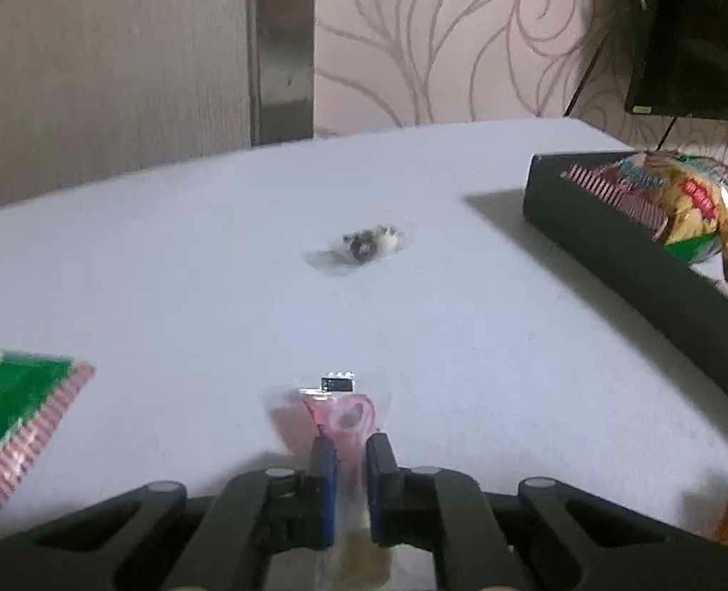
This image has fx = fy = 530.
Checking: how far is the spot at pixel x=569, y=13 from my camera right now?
Approximately 591 mm.
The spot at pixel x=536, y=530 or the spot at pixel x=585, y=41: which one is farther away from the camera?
That's the spot at pixel x=585, y=41.
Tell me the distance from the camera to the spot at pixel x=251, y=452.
It's roughly 176 mm from the lens.
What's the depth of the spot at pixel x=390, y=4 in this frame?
About 498 mm from the camera.
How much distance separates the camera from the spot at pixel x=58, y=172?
About 397 mm.
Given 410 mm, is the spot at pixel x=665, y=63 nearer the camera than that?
No
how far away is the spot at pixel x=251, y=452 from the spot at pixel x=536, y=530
Best guess: 119 mm.
